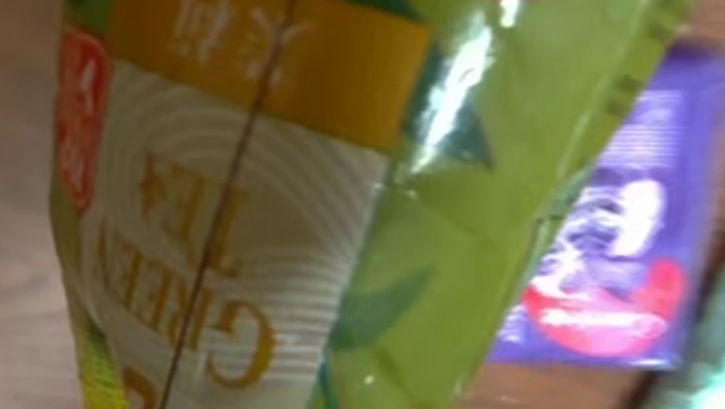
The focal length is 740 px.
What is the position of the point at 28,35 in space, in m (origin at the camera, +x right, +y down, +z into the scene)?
(-0.135, -0.069, 0.277)

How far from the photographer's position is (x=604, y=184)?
278 millimetres

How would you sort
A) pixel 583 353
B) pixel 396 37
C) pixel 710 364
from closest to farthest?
pixel 396 37
pixel 583 353
pixel 710 364

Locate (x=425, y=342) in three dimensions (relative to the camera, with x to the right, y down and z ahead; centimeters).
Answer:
(0.5, 1.2, 6.7)

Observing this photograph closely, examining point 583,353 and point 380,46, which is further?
point 583,353

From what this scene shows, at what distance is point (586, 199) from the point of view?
279 mm

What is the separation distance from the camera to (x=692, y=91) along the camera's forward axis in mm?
273

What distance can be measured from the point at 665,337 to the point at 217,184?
279 mm

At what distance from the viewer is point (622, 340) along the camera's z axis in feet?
0.993

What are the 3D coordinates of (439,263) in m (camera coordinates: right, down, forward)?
(0.006, 0.005, 0.064)

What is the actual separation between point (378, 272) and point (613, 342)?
26.2cm

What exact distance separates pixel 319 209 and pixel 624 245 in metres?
0.248

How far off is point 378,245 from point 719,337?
33.6cm

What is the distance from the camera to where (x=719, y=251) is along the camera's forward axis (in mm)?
364

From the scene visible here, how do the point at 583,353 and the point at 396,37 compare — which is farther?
the point at 583,353

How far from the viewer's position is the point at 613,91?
0.066 metres

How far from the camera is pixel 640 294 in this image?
0.296m

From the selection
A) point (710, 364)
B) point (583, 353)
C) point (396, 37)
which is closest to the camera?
point (396, 37)

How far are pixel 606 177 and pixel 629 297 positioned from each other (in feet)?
0.161

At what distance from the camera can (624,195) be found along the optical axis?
0.921ft

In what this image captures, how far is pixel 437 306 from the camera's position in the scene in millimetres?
66
